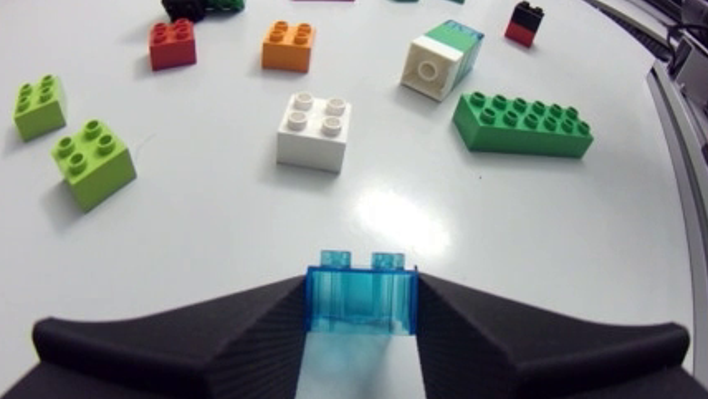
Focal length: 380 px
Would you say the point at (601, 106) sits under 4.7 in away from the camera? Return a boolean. false
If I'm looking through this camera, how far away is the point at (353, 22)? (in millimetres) It's about 303 mm away.
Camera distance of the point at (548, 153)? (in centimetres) About 21.7 cm from the camera.
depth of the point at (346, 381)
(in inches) 4.6 in from the camera.
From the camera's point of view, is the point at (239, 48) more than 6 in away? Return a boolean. true
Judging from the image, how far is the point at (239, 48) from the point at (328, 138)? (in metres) It comes to 0.133 m.
